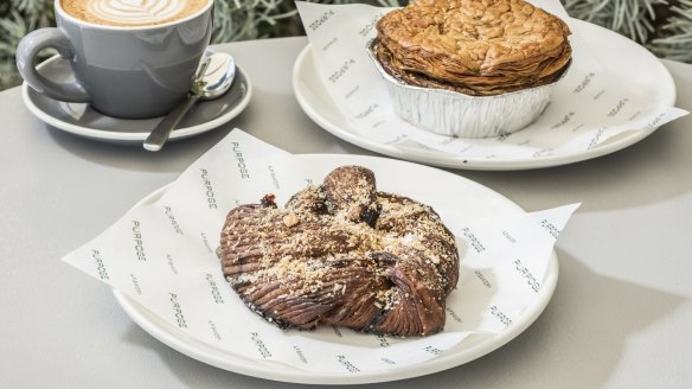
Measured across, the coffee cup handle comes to 1.4 inches.
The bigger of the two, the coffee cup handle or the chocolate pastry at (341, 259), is the chocolate pastry.
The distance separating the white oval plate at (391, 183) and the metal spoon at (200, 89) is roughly 6.6 inches.
